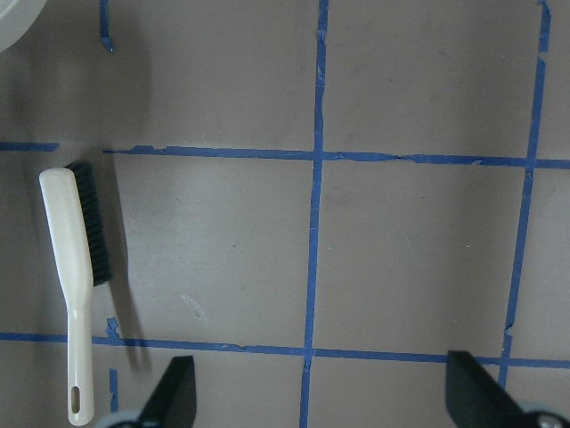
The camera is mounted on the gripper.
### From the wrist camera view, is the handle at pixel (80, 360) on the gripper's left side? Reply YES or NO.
YES

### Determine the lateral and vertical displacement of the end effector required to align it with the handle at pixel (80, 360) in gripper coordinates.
23.7 cm to the left and 13.3 cm down

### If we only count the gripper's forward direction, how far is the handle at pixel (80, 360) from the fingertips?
27.5 cm

